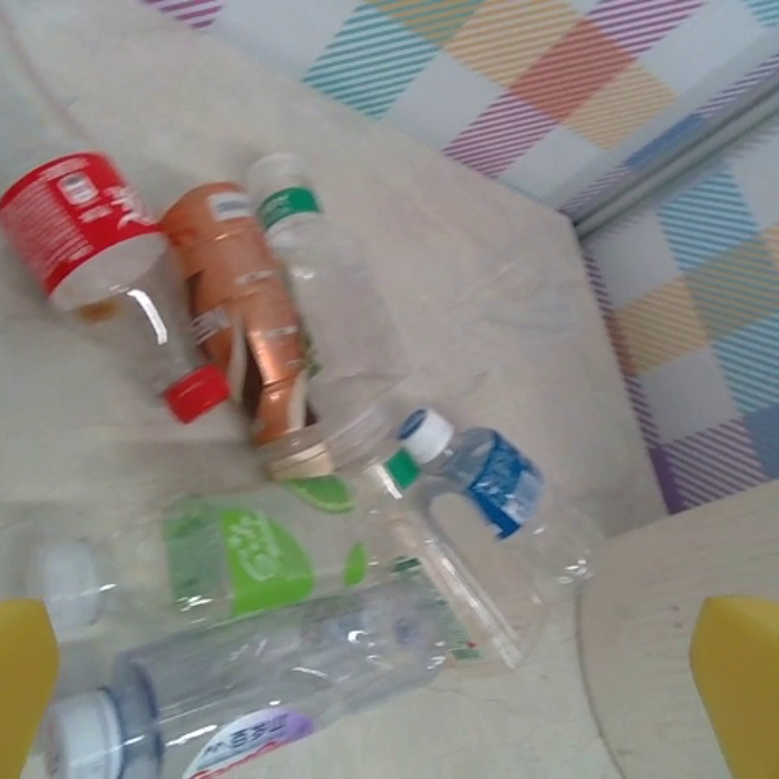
> To slip past the red-label bottle at (81, 228) without contact, should the gripper travel along the right or left part of the frame?
right
> Would the green-label bottle at (234, 560) need a longer hook than the blue-label bottle at (502, 482) to pull it in to the camera?
no
> Would you need to add to the red-label bottle at (81, 228)'s x-coordinate to reach the centre's x?
yes
> Suppose a half-photo thumbnail must include the copper bottle at (234, 301). Which half, left or right, should it show?
left
> Working left-to-right across the frame, which of the blue-label bottle at (502, 482) and the copper bottle at (234, 301) gets handled last, the copper bottle at (234, 301) or the blue-label bottle at (502, 482)?
the blue-label bottle
> If you slide a sheet of paper down over the printed photo from its top edge, which of the green-label bottle at (234, 560) or the copper bottle at (234, 301) gets hidden first?
the copper bottle
